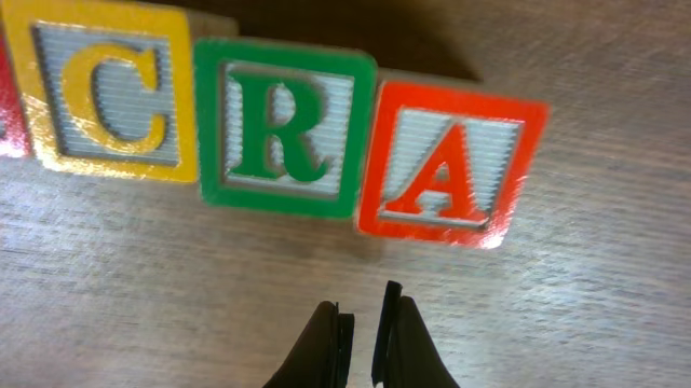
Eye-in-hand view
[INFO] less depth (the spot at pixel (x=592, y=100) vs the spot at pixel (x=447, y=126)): the spot at pixel (x=447, y=126)
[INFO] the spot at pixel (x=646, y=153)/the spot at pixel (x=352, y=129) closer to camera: the spot at pixel (x=352, y=129)
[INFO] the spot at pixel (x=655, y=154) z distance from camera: 0.10 meters
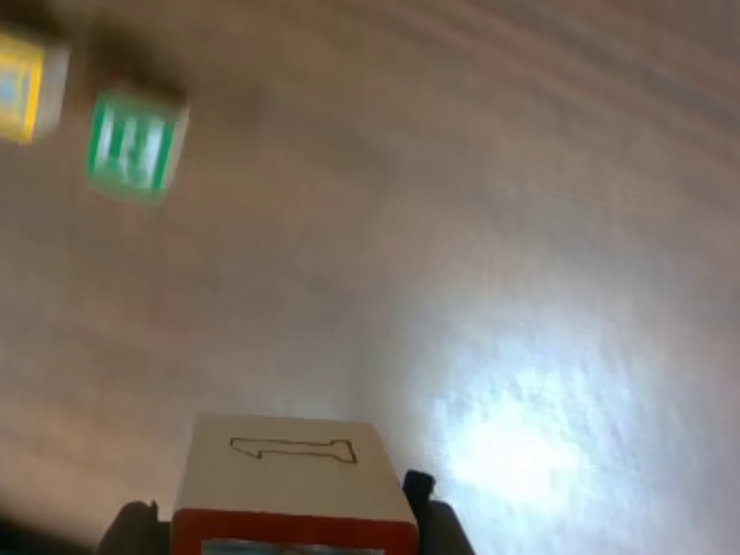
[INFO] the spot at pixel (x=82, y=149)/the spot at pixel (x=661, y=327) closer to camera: the spot at pixel (x=82, y=149)
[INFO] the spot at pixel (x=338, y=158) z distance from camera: 0.28 meters
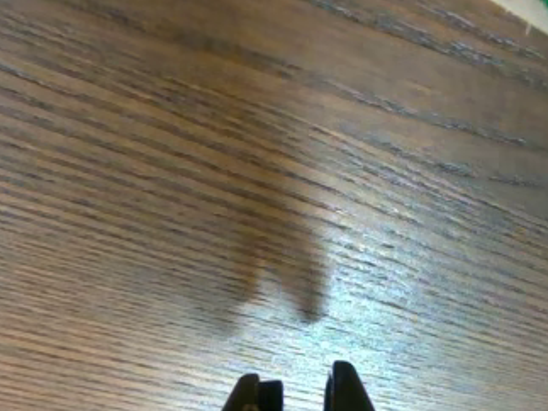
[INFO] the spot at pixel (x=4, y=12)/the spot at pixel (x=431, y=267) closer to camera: the spot at pixel (x=4, y=12)
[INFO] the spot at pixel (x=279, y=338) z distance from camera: 0.10 meters
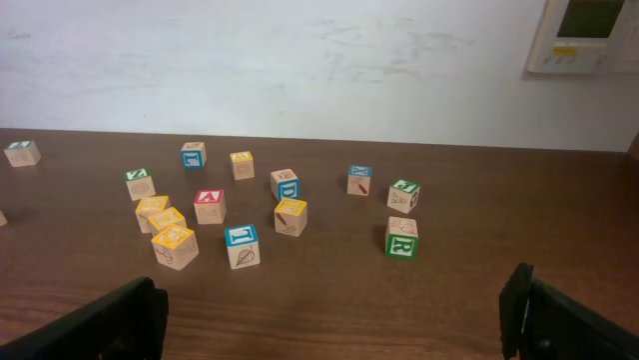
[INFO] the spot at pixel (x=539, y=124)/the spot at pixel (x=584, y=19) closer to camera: the spot at pixel (x=584, y=19)
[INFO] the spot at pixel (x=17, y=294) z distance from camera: 0.30 meters
